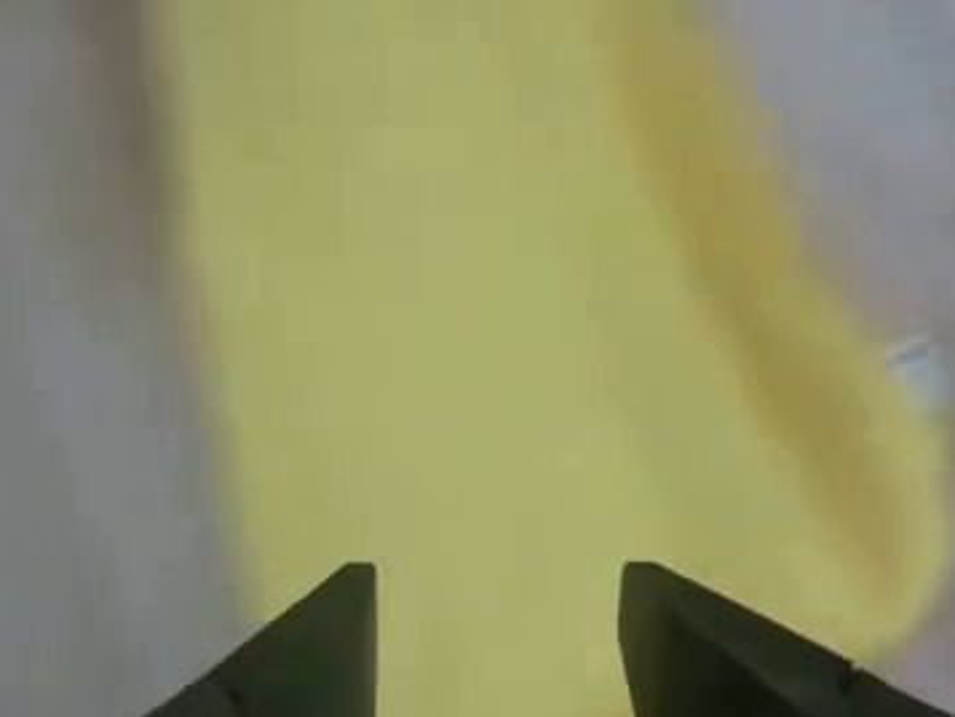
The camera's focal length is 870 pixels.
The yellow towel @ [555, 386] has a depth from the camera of 9 inches.
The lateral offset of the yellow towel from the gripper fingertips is 1 inch right.
